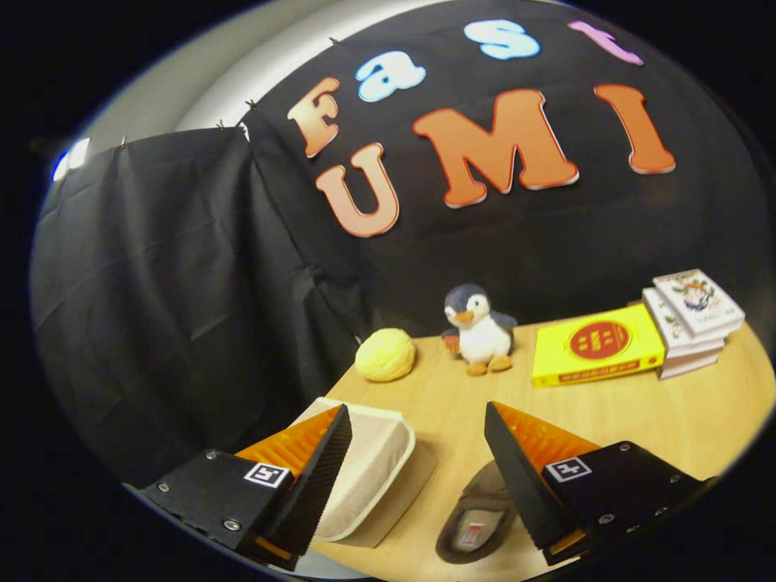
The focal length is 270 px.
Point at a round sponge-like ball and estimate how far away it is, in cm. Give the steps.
Pixel: (386, 354)
Endpoints: (356, 355), (414, 355)
Apparent size = 414 − 356 = 58 px
Actual size ≈ 15.1 cm
Depth = focal length × actual size ÷ apparent size = 270 × 15.1 ÷ 58 = 70.3 cm
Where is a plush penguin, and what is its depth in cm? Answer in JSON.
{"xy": [484, 334], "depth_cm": 57.2}
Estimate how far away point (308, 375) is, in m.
1.04
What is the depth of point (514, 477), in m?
0.08
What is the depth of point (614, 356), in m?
0.38
